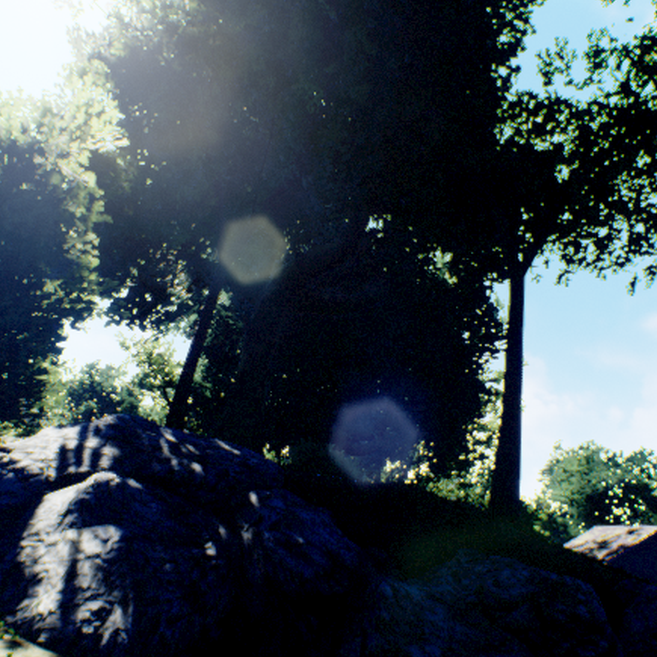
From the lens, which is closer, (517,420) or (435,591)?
(435,591)

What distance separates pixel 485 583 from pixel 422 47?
17.8 meters

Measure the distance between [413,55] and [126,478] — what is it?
681 inches

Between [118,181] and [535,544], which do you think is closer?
[535,544]

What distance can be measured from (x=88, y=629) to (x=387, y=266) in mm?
27078

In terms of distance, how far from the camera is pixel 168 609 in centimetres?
574

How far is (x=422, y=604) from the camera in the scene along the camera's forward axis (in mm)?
6655

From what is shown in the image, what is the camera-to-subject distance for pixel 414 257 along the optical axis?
2825 centimetres

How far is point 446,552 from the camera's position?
28.7 ft

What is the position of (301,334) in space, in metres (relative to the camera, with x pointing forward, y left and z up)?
(32.88, 1.92, -0.42)

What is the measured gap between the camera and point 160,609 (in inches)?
224

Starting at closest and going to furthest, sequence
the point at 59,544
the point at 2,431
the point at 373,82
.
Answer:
the point at 59,544, the point at 2,431, the point at 373,82

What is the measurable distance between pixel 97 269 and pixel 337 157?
1447cm

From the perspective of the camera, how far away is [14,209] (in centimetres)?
441

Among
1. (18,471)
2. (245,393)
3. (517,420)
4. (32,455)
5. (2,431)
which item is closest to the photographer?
(18,471)

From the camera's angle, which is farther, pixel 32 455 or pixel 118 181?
pixel 118 181

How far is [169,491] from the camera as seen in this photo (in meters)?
7.51

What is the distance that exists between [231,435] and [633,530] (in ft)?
159

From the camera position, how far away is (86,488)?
259 inches

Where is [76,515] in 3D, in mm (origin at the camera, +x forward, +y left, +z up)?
(6362, 3425, -2538)

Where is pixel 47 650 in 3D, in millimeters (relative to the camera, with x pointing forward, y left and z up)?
(4893, 2948, -3370)

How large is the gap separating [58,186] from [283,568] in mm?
5398

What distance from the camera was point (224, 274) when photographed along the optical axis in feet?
72.6
